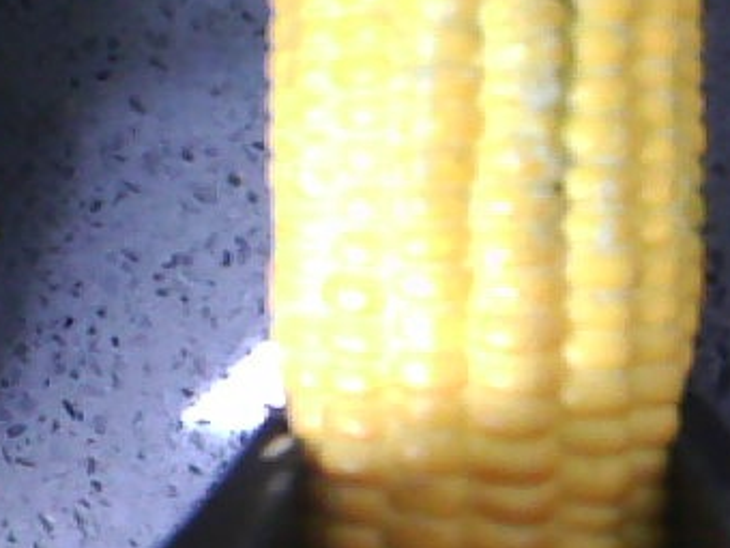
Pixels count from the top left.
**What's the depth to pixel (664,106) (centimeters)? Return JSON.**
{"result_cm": 9.4}

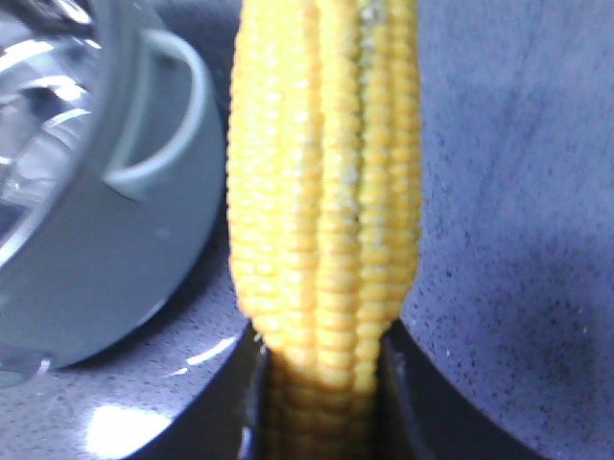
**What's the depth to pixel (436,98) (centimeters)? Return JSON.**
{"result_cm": 31.3}

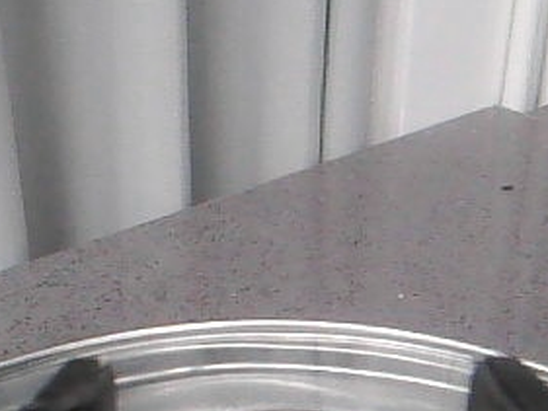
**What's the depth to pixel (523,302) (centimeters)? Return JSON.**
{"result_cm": 50.3}

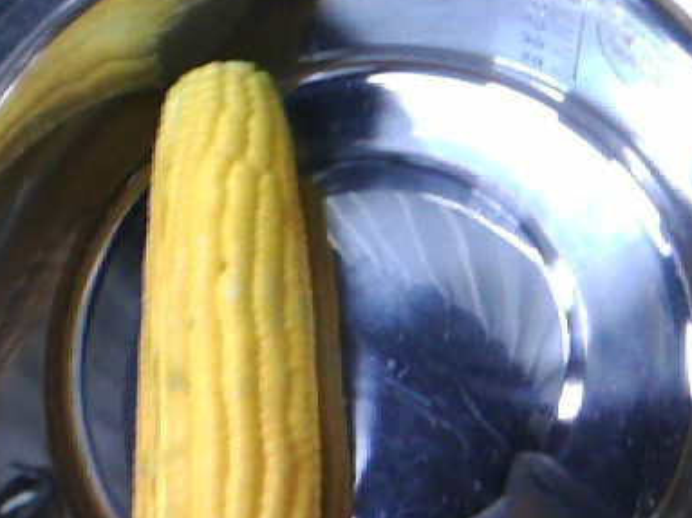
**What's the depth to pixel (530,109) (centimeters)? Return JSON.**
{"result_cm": 26.8}

